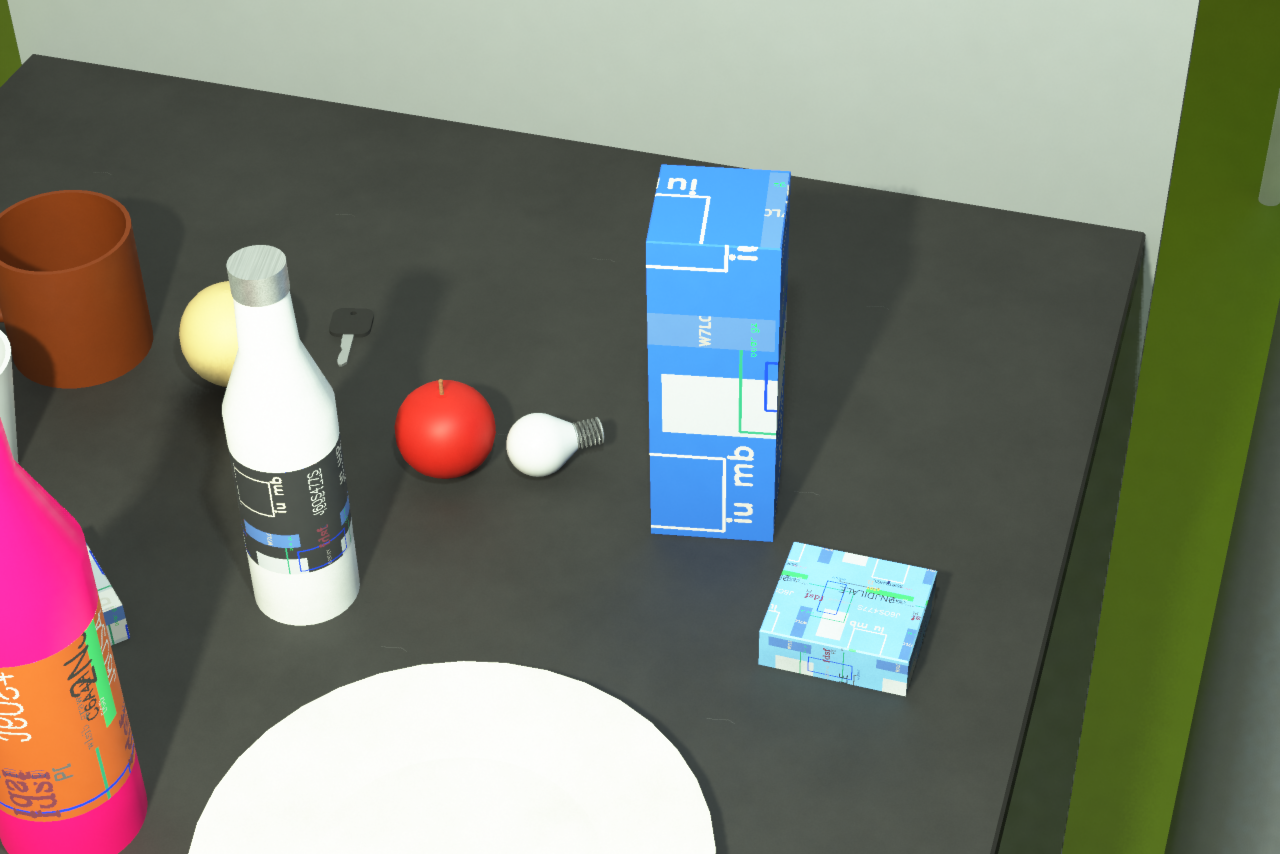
- the bulb at (x=549, y=442) observed depth: 1.35 meters
- proximity winner the key at (x=350, y=328) vs the point at (x=678, y=800): The point at (x=678, y=800)
- d(the key at (x=350, y=328), the box at (x=848, y=618)): 0.42 meters
- distance camera to the box at (x=848, y=618): 1.24 meters
- the point at (x=213, y=619) → the bulb at (x=549, y=442) length: 0.22 meters
- camera-nearest of the point at (x=314, y=543) and the point at (x=1253, y=318): The point at (x=314, y=543)
- the bottle at (x=286, y=453) depth value: 1.20 meters
- Euclidean the bottle at (x=286, y=453)–the point at (x=678, y=800): 0.27 meters
